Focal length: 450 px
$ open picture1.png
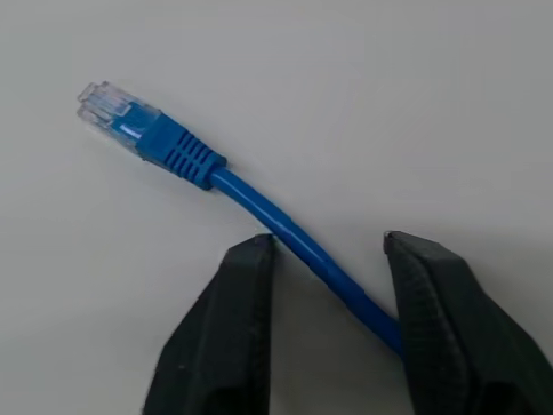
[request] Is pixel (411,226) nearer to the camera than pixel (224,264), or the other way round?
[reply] pixel (224,264)
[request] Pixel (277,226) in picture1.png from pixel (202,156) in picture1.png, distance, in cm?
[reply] around 2.4 centimetres
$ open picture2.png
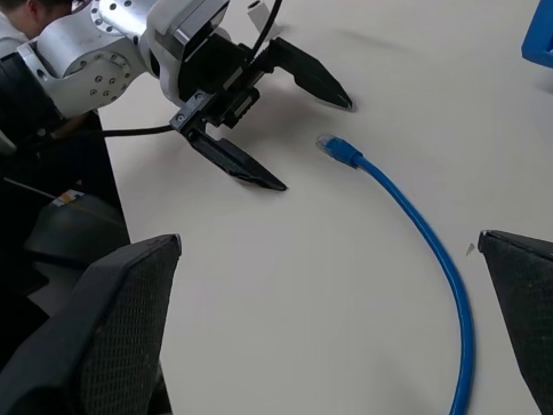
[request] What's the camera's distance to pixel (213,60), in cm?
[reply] around 30.6 centimetres
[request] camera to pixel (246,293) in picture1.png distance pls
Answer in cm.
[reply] around 7.2 centimetres
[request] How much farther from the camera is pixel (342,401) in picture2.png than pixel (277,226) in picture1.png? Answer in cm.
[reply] 9.3 centimetres
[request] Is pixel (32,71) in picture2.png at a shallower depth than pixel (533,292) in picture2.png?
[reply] no
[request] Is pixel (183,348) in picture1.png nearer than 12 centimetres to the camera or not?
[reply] yes
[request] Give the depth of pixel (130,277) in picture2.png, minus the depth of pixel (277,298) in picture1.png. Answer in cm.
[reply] -2.2 centimetres
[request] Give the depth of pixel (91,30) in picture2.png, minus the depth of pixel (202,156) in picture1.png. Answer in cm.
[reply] 22.1 centimetres
